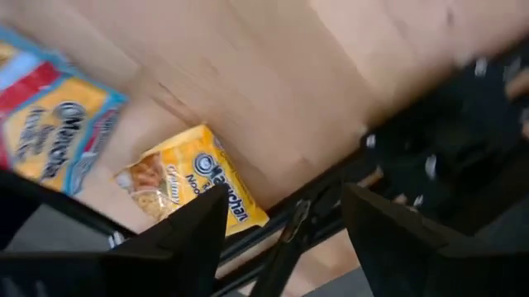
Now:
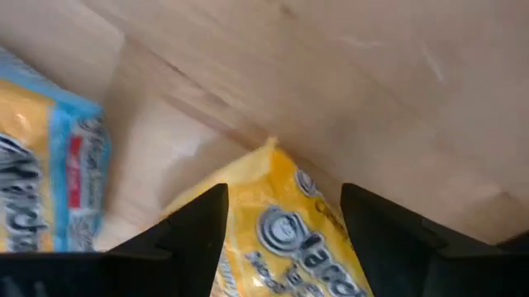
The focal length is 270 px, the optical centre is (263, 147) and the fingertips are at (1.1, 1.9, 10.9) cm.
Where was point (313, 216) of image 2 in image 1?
[219, 158]
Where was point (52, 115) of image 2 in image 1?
[105, 98]
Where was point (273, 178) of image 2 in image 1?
[203, 140]
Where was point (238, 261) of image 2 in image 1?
[181, 179]
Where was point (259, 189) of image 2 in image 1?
[196, 144]
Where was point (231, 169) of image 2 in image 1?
[182, 134]
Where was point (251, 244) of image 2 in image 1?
[189, 170]
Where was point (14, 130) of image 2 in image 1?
[84, 102]
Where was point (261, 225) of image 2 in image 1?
[195, 161]
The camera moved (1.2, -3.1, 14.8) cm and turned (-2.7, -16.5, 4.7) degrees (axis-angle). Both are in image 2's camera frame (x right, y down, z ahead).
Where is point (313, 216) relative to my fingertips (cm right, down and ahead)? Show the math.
Match in image 1: (219, 158)
Lens distortion: small
Without the rotation = (219, 158) rotated by (2.7, 16.5, -4.7) degrees = (298, 146)
Shift in y = 146 - 216 = -70 px
Pixels from centre = 146 - 147 = -1 px
Depth = (focal length · move down - pixels from centre · move ahead) / shift = (270 · (-3.1) - (-1) · 14.8) / (-70) = (-837 - (-14.8)) / (-70) = -822.2 / (-70) = 11.7 cm
Right of the camera = (x - centre x) · depth / focal length = (313 - 263) · 11.7 / 270 = 2.2 cm
Down from the camera = (y - centre y) · depth / focal length = (216 - 147) · 11.7 / 270 = 3.0 cm
Offset = (right, down, depth) - fingertips = (2.2, 3.0, 11.7) - (1.1, 1.9, 10.9) = (1.1, 1.1, 0.8) cm
Between the fingers? maybe
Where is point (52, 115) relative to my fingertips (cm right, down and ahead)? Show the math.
Match in image 1: (105, 98)
Lens distortion: small
Without the rotation = (105, 98) rotated by (2.7, 16.5, -4.7) degrees = (192, 100)
Shift in x = 192 - 52 = 140 px
Pixels from centre = 192 - 263 = -71 px
Depth = (focal length · move right - pixels from centre · move ahead) / shift = (270 · 1.2 - (-71) · 14.8) / 140 = (324 - (-1050.8)) / 140 = 1374.8 / 140 = 9.8 cm
Right of the camera ≈ -7.8 cm
Down from the camera ≈ -1.2 cm
Offset = (right, down, depth) - fingertips = (-7.8, -1.2, 9.8) - (1.1, 1.9, 10.9) = (-8.9, -3.1, -1.1) cm
Between the fingers? no
